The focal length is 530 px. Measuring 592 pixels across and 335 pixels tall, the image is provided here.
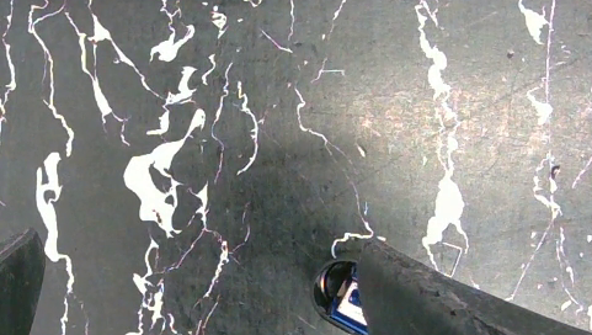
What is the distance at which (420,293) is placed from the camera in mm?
111

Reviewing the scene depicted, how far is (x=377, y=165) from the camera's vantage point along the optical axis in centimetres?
23.0

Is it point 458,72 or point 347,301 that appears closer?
point 347,301

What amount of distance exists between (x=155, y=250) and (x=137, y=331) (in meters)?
0.040

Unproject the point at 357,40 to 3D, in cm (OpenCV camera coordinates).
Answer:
(2.4, -5.3, 23.0)

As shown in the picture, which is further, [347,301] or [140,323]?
[140,323]

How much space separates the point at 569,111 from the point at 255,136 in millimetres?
122

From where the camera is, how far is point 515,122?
0.227 metres

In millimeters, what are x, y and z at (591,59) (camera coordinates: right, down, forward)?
(111, -41, 225)

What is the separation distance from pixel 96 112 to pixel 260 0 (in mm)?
90

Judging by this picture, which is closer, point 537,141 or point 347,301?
point 347,301

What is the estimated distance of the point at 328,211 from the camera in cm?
23.2

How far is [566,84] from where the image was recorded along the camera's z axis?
22.5 cm

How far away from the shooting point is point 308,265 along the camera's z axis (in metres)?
0.233

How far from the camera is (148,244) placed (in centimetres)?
23.7

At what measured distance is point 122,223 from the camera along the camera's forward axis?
0.237 metres

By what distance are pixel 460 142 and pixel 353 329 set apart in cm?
8.6

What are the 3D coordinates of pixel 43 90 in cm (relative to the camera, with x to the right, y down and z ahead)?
(-12.0, -3.7, 23.8)

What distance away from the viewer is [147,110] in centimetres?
23.6

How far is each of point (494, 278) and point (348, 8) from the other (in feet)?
0.410
